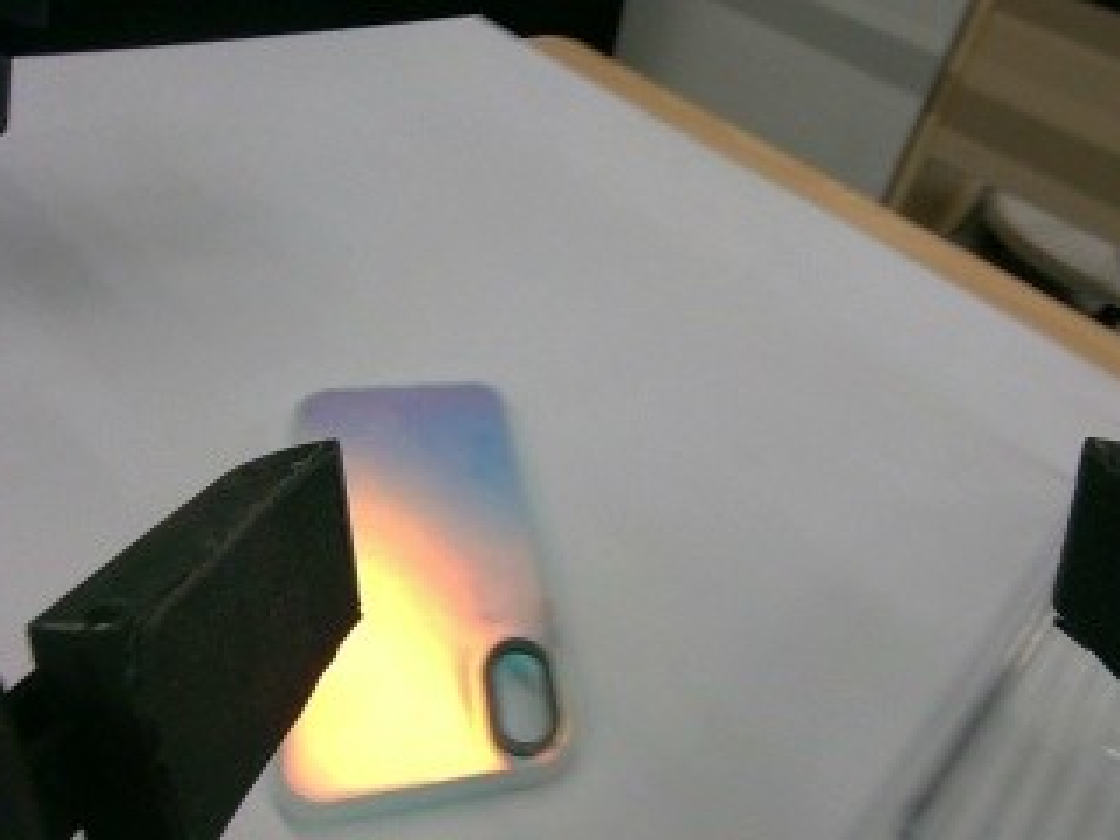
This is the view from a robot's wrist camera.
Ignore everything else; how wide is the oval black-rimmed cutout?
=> 18 mm
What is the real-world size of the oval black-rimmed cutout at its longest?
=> 33 mm
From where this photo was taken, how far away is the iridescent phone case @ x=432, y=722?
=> 202 mm
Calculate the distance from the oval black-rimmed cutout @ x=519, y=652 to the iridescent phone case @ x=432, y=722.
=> 30 mm
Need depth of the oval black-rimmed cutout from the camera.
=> 218 mm
